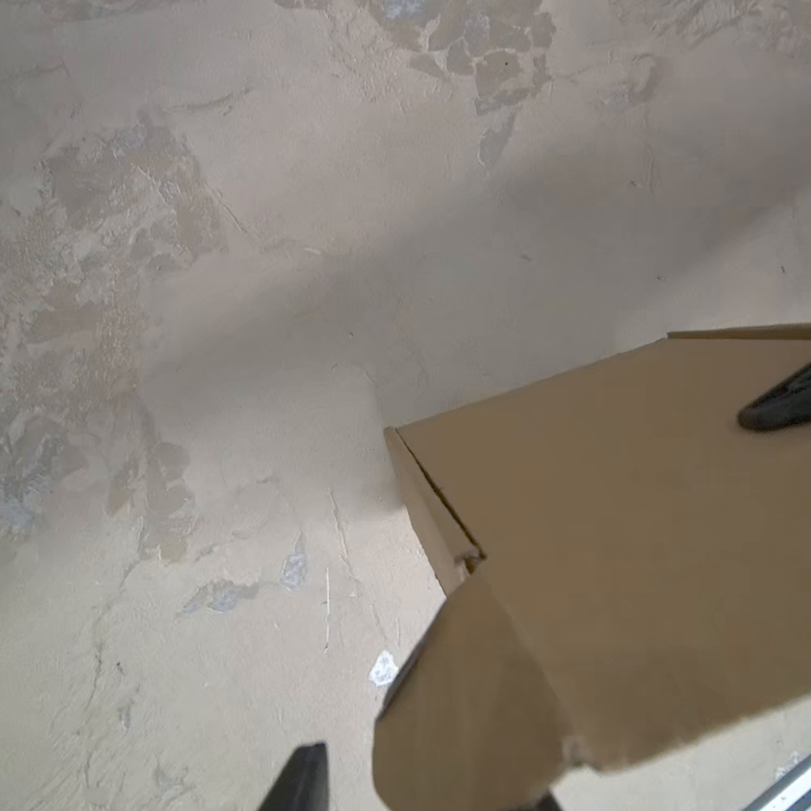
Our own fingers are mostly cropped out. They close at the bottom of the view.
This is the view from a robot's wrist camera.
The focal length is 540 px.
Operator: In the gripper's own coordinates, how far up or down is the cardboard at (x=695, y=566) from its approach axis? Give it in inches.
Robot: Up: 1.1 inches
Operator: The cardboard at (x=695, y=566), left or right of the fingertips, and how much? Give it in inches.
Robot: Right: 2.1 inches
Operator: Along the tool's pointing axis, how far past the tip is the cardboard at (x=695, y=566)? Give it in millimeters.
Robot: 18 millimeters
